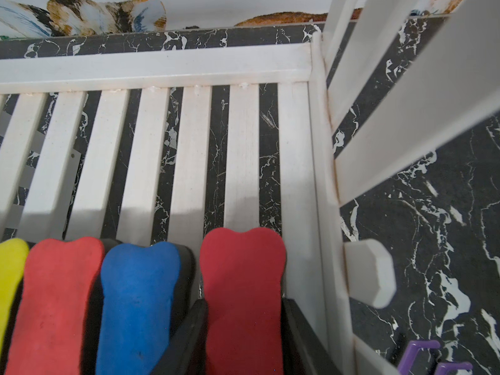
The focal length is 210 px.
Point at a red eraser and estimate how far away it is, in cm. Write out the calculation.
Location: (243, 289)
Edge pixels: (206, 301), (281, 300)
Apparent span = √((281 - 206)² + (301 - 300)²) = 75 px
Physical span ≈ 3.0 cm
Depth = focal length × physical span / apparent span = 210 × 3.0 / 75 = 8.4 cm
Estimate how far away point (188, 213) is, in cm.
12.1
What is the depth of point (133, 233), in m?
0.120
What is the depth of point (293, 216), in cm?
11.6
